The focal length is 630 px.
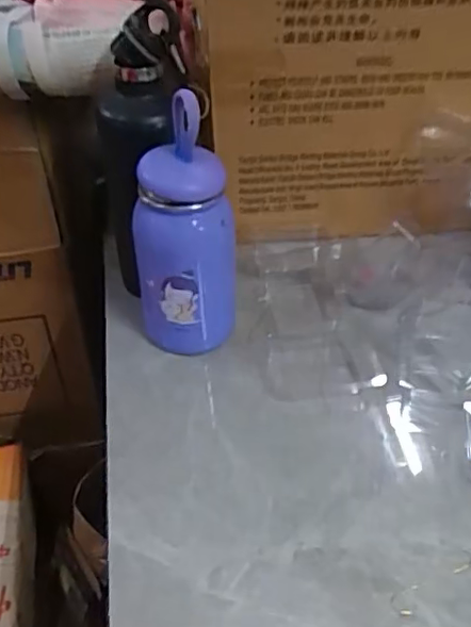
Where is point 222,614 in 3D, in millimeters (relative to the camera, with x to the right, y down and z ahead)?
(-8, 174, 346)

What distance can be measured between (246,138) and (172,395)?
247mm

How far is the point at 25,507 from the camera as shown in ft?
2.400

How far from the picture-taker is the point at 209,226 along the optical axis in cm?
44.9

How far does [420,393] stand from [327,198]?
0.240m

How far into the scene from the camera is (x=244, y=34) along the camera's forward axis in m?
0.526

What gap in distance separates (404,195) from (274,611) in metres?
0.430

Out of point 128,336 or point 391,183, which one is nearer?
point 128,336

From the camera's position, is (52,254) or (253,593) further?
(52,254)

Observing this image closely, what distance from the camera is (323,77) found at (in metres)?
0.559

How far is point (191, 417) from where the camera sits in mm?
466

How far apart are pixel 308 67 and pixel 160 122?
0.494ft

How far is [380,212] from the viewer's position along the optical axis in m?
0.638

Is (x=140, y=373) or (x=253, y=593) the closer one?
(x=253, y=593)

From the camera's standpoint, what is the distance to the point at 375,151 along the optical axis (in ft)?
1.971

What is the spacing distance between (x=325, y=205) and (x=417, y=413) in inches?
10.09

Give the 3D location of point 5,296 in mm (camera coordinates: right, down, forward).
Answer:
(-251, -17, 698)

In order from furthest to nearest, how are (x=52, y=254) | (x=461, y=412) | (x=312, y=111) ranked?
(x=52, y=254), (x=312, y=111), (x=461, y=412)

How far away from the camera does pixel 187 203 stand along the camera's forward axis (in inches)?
17.11

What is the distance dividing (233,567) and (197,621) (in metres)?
0.038

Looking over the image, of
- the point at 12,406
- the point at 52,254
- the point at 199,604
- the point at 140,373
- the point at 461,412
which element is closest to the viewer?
the point at 199,604

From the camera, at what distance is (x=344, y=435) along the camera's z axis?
0.442m

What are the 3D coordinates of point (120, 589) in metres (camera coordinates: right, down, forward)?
(-0.068, 0.163, 0.358)
